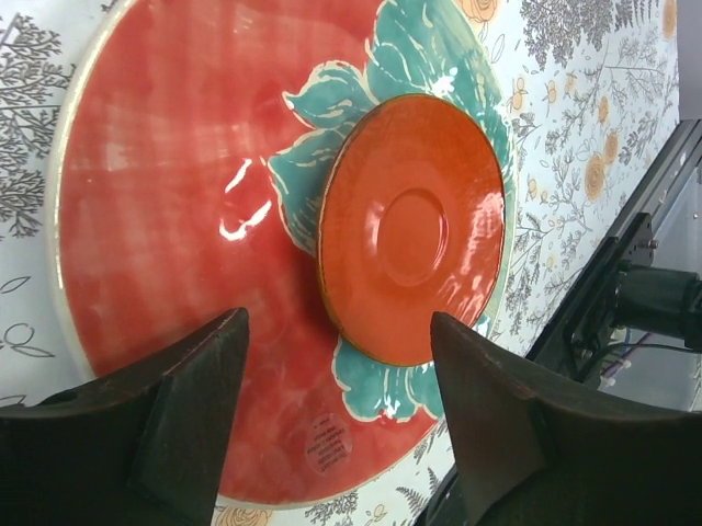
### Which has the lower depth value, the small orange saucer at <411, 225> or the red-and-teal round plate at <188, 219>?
the red-and-teal round plate

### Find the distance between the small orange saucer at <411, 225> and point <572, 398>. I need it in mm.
124mm

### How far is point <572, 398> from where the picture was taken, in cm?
7.4cm

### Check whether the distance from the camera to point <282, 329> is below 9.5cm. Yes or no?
no

